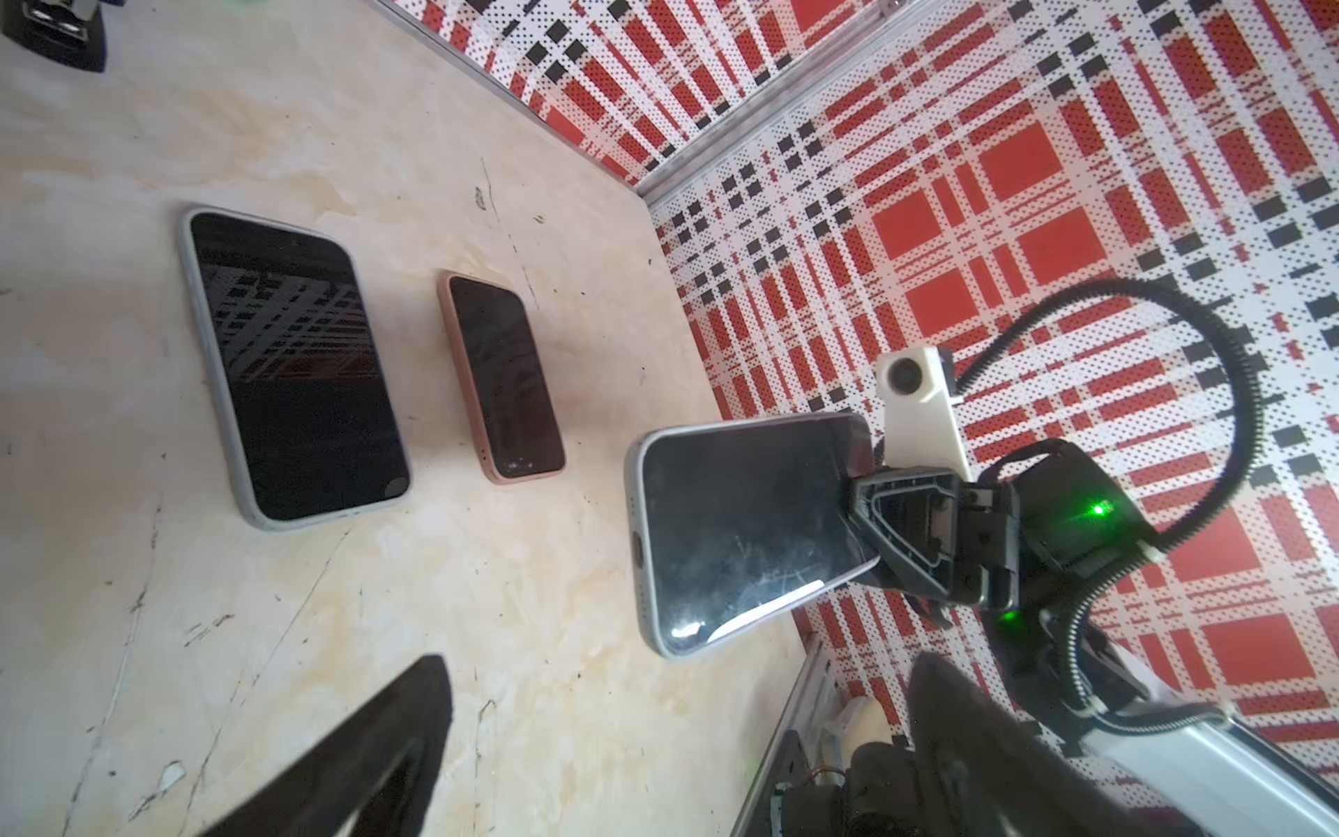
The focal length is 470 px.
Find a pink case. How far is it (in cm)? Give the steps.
Location: (503, 377)
Edge pixels: (477, 279), (527, 480)
Size in the image = √((527 - 477)² + (480 - 279)²) = 207 px
Real size ≈ 14.9 cm
Distance = focal length · real size / size in the image = 470 · 14.9 / 207 = 33.8 cm
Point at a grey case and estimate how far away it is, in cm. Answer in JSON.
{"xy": [298, 370], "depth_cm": 23.3}
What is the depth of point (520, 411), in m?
0.350
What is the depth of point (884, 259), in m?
0.671
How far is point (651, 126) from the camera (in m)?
0.699
